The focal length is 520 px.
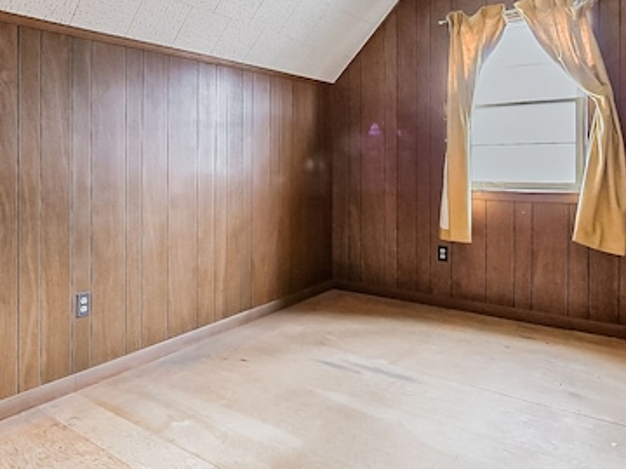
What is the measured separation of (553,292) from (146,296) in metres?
2.53

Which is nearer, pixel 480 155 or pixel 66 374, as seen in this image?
pixel 66 374

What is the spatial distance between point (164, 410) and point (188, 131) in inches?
60.0

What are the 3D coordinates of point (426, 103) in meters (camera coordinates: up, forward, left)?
(0.94, 3.83, -0.79)

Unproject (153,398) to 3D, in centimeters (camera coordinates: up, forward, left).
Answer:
(-74, 231, 72)

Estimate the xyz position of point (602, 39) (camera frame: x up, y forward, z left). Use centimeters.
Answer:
(115, 325, -167)

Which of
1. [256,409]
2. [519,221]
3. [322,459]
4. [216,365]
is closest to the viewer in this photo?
[322,459]

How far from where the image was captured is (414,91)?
3.87 meters

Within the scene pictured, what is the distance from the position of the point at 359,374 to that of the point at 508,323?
1373 mm

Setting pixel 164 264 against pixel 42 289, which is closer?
pixel 42 289

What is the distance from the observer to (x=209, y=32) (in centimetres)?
276

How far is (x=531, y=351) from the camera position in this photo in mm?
3076

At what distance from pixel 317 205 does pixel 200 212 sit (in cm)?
130

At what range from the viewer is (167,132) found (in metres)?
2.77

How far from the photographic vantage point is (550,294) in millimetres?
3546

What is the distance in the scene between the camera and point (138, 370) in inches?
103

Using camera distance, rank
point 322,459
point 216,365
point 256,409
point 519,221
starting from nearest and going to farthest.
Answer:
point 322,459 < point 256,409 < point 216,365 < point 519,221

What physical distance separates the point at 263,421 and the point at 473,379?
1101mm

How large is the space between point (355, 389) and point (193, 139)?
161 centimetres

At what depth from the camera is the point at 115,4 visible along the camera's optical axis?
87.4 inches

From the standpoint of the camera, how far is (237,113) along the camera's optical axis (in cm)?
329

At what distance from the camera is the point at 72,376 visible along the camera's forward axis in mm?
2343
